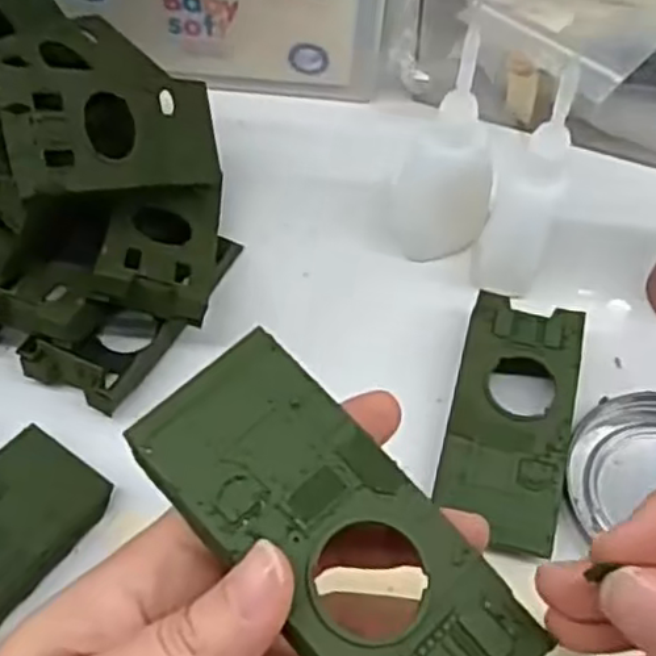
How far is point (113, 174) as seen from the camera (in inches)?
12.61

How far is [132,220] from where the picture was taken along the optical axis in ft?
1.123

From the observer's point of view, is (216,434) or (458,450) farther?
(458,450)

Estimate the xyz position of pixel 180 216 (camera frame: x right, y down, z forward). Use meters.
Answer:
(-0.063, -0.048, 0.355)

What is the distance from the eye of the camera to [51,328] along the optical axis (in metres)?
0.324

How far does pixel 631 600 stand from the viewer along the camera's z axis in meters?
0.172

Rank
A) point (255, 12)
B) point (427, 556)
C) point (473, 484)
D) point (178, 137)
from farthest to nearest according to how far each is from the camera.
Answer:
point (255, 12) > point (178, 137) > point (473, 484) > point (427, 556)

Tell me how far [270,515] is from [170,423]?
0.109 ft

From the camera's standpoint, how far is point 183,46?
1.393 feet

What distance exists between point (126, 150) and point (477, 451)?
0.595 feet

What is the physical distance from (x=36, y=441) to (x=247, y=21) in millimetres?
229

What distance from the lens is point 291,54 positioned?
1.400ft

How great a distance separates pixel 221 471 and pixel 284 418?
2.0 centimetres

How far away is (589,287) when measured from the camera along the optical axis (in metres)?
0.379

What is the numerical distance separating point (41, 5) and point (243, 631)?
1.035 ft

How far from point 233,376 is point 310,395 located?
2.0 cm

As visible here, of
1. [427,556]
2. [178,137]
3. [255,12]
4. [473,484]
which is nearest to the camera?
[427,556]

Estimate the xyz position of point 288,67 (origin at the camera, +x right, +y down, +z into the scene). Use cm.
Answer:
(-2.1, -13.5, 43.4)

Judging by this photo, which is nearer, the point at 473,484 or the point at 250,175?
the point at 473,484

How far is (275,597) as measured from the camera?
175 mm

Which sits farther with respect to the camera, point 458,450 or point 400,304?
point 400,304

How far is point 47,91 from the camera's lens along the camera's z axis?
30.0 cm

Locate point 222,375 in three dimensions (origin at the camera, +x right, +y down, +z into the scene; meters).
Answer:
(-0.027, 0.012, 0.208)
